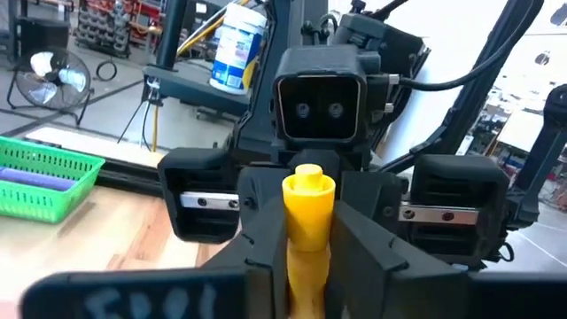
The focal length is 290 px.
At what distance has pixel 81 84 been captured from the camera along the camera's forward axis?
8.373ft

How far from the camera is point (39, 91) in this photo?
2471mm

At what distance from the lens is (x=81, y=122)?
8.189ft

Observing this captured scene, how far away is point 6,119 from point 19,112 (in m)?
0.17

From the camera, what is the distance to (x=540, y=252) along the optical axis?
10.116ft

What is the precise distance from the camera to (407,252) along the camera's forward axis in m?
0.07

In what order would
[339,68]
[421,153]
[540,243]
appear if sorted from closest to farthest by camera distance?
[339,68], [421,153], [540,243]

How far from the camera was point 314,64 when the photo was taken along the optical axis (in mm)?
149

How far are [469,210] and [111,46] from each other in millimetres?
5353

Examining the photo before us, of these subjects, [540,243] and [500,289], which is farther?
[540,243]

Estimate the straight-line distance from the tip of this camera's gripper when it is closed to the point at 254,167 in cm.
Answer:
5.3

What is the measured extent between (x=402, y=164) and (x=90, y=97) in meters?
3.48

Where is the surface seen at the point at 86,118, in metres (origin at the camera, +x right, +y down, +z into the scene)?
(-1.820, -0.399, 2.590)

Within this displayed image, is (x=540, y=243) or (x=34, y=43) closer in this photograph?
(x=34, y=43)

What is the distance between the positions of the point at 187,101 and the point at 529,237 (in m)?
4.27

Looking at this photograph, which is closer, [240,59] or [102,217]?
[102,217]

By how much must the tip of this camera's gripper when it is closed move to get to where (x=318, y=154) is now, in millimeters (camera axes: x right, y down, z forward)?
(8, -23, 55)

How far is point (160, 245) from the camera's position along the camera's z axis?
395 millimetres

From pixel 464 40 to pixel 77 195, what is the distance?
158.92 inches

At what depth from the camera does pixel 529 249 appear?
10.114 feet

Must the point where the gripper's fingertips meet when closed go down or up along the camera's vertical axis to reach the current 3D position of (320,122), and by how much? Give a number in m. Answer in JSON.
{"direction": "up", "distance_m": 0.041}

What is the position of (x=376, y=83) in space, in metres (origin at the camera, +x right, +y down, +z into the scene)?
(0.049, -0.043, 0.157)

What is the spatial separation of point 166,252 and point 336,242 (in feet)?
1.16

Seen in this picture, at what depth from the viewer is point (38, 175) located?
16.47 inches

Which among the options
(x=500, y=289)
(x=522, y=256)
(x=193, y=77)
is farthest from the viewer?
(x=522, y=256)

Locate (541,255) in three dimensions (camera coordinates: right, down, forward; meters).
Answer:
(2.731, 0.999, 3.033)

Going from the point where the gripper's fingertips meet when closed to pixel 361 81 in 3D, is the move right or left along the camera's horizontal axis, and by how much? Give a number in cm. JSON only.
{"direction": "right", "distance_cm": 2.7}
